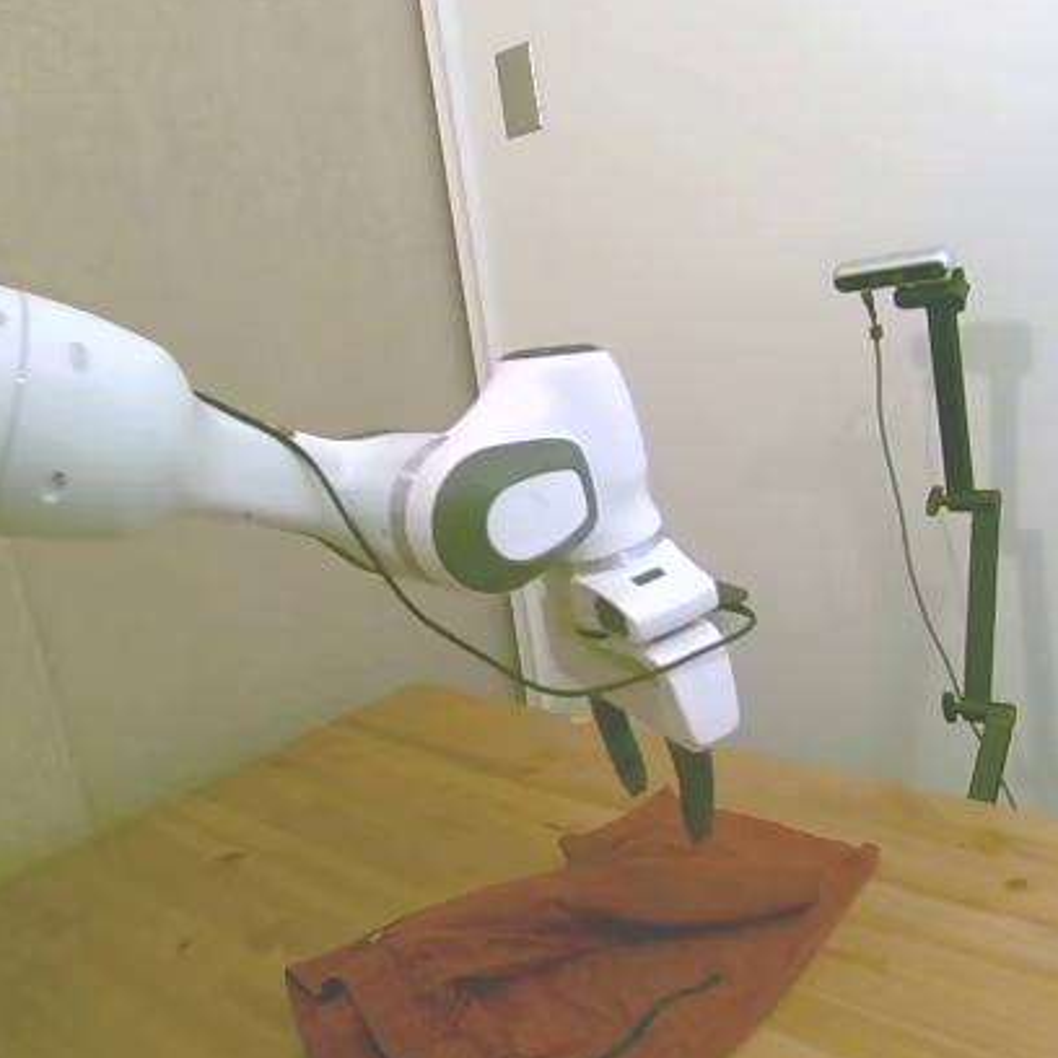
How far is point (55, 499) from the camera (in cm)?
43.6
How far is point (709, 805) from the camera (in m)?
0.700
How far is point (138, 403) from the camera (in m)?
0.446
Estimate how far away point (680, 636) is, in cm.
62.1
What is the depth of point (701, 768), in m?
0.683
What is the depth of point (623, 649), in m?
0.682
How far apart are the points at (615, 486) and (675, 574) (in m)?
0.067
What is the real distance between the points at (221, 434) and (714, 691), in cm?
32.8
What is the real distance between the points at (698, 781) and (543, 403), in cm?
27.7
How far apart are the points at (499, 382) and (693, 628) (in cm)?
19.2
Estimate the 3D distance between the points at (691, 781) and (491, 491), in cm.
25.5
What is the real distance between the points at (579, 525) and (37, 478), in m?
0.287
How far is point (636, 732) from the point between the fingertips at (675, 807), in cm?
6.3
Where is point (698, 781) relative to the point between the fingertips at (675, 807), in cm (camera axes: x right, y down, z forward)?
0.9, -3.3, -6.6
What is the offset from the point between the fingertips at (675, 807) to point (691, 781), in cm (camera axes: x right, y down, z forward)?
0.3, -3.4, -6.9
